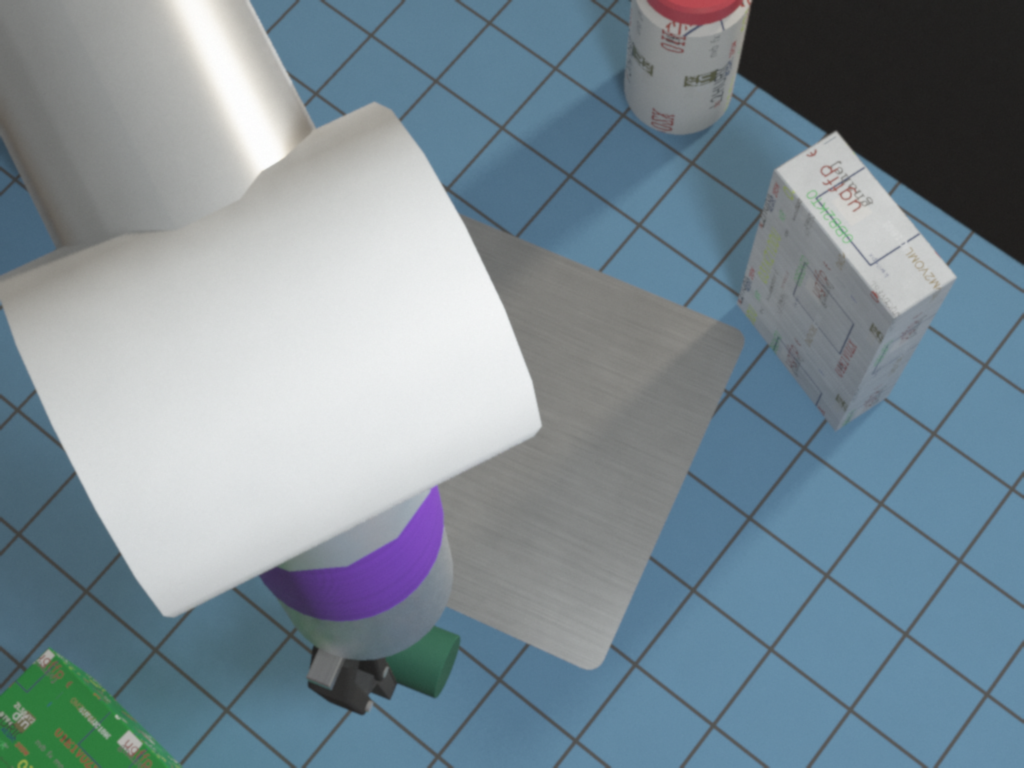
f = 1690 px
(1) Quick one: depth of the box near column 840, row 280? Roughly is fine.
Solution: approximately 79 cm
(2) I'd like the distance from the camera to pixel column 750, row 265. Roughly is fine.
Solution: approximately 88 cm
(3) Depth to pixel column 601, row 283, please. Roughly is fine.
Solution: approximately 94 cm
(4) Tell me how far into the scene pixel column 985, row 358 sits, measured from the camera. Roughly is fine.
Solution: approximately 92 cm
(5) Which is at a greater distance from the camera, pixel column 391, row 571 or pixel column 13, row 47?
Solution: pixel column 391, row 571
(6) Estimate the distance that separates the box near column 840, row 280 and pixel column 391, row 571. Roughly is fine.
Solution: approximately 34 cm
